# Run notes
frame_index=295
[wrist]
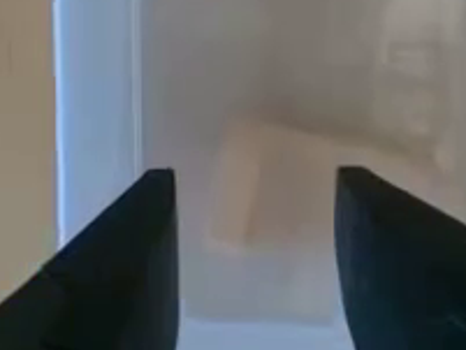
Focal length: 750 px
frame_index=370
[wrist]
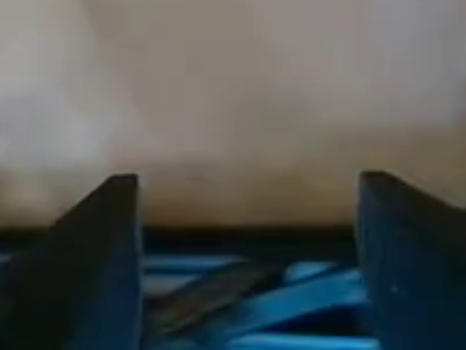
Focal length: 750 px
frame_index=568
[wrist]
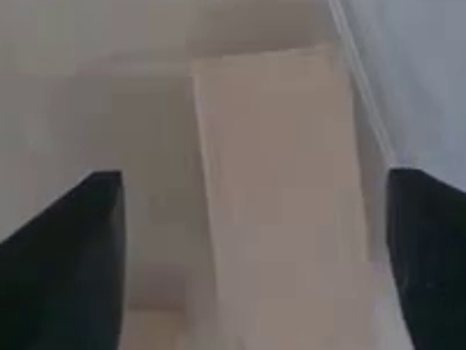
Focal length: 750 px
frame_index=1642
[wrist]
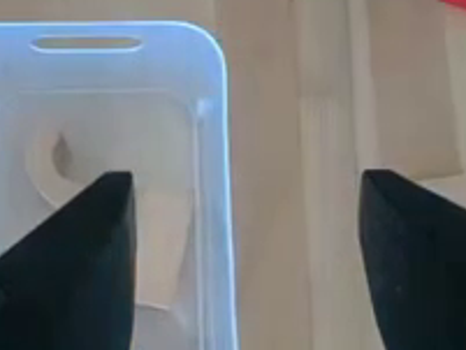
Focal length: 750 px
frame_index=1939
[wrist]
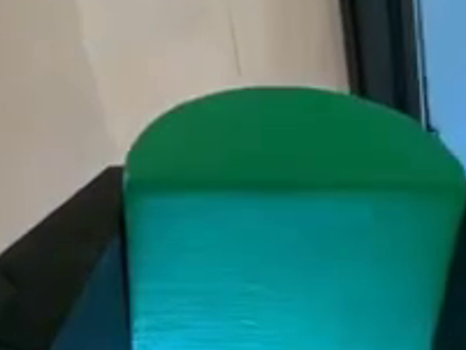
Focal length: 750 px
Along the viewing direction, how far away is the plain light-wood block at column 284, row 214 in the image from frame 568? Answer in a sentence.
From where the picture was taken, the plain light-wood block at column 284, row 214 in the image from frame 568 is about 15.0 cm away.

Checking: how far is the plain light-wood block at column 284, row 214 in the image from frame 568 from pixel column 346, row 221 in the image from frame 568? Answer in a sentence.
Measured point to point, the plain light-wood block at column 284, row 214 in the image from frame 568 and pixel column 346, row 221 in the image from frame 568 are 1.2 cm apart.

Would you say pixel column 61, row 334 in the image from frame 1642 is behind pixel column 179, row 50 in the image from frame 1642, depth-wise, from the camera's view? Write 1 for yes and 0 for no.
0

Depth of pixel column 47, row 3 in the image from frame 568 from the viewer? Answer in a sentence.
From the lens, pixel column 47, row 3 in the image from frame 568 is about 16.0 cm away.

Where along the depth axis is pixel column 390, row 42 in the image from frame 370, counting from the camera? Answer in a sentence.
The depth at pixel column 390, row 42 in the image from frame 370 is 27.3 cm.

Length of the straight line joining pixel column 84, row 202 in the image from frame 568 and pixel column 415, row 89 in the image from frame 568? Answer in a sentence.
The Euclidean distance from pixel column 84, row 202 in the image from frame 568 to pixel column 415, row 89 in the image from frame 568 measures 9.1 cm.

